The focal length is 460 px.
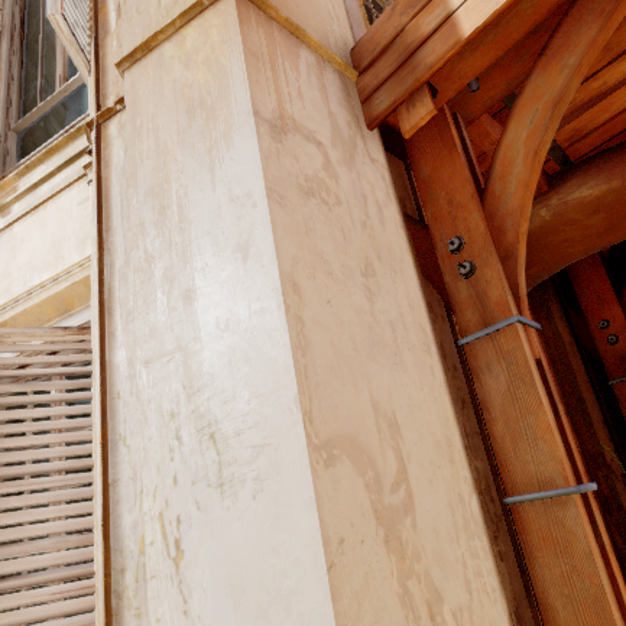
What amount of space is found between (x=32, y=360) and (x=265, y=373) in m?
1.33

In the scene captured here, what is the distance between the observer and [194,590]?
101 cm

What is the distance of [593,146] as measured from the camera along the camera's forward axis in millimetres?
2763

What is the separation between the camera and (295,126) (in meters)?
1.55

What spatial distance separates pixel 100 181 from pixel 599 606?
221cm

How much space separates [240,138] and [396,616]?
4.32ft

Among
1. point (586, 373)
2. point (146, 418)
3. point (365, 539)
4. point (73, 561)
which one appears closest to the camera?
point (365, 539)

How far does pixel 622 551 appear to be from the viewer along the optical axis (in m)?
2.59

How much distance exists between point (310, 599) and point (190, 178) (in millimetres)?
1199

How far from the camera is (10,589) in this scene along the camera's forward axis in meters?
1.53

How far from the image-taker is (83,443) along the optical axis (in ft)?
7.04

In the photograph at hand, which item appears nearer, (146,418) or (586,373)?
(146,418)

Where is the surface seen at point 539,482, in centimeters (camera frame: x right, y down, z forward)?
(73, 55, 142)

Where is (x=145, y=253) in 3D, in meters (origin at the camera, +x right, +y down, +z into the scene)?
(-0.51, -0.17, 1.46)

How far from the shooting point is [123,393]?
1466 millimetres

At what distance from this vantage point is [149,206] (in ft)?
4.98

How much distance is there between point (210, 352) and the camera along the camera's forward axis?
3.98 feet

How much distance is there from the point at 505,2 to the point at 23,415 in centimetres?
223

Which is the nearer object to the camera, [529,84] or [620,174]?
[529,84]

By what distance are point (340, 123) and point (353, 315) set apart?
2.71 ft

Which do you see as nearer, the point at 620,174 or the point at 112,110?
the point at 112,110

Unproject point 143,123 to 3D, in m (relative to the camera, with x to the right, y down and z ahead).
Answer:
(-0.57, -0.63, 1.67)

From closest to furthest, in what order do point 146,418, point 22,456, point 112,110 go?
point 146,418
point 22,456
point 112,110
